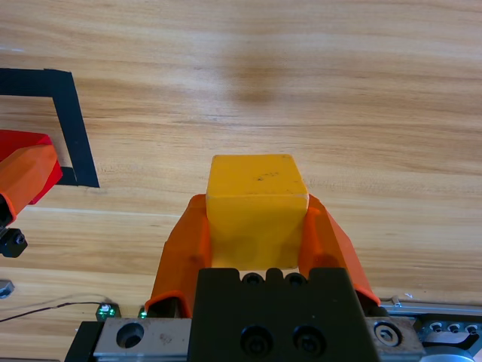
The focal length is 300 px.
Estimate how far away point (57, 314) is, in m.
0.387
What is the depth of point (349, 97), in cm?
22.0
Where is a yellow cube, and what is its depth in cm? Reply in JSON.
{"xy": [257, 195], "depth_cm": 11.7}
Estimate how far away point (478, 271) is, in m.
0.322
